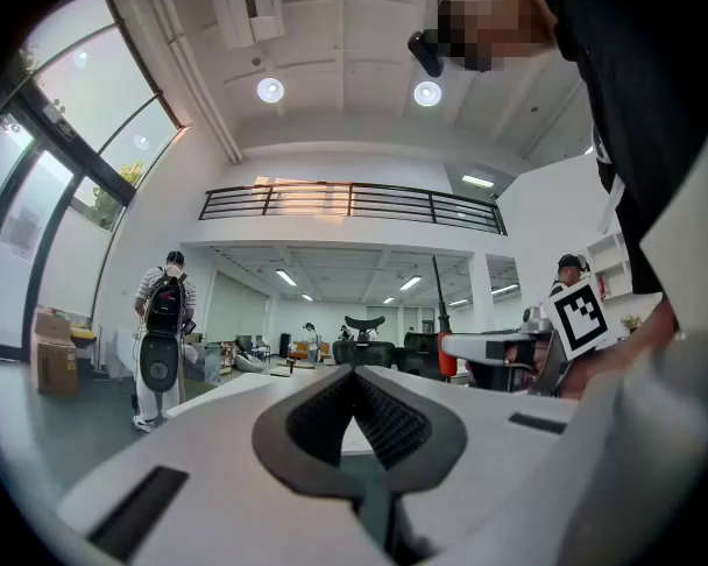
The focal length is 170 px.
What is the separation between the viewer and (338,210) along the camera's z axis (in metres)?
2.964

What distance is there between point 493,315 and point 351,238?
2.571m

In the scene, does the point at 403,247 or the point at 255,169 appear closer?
the point at 403,247

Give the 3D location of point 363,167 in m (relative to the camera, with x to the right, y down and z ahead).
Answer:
(0.213, -2.475, 3.345)

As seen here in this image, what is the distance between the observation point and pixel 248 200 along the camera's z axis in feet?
9.480

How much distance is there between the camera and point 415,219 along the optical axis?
2.994 metres

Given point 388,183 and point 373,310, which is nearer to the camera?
point 388,183

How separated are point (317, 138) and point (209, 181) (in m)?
2.556

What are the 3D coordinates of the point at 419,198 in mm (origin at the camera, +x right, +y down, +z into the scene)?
(1247, -1601, 3028)

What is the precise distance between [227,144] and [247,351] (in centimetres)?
602.4

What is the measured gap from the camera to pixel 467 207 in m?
3.058

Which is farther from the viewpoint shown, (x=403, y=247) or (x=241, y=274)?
(x=241, y=274)

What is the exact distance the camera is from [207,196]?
2.910m

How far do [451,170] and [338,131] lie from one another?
301.5 centimetres

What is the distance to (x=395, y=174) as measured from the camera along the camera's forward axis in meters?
3.353

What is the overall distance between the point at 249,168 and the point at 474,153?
5467 millimetres

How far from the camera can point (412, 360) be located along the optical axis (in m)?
1.414

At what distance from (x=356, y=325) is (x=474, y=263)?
2.492 meters

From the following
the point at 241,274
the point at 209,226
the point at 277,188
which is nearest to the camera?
the point at 209,226

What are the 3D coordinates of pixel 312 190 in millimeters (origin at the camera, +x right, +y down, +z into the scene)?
(-772, -1737, 3020)

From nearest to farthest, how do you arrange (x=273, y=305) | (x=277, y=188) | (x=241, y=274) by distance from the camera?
(x=277, y=188) < (x=241, y=274) < (x=273, y=305)

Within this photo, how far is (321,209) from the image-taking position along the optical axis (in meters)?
2.964

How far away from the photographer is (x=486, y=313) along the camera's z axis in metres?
2.371
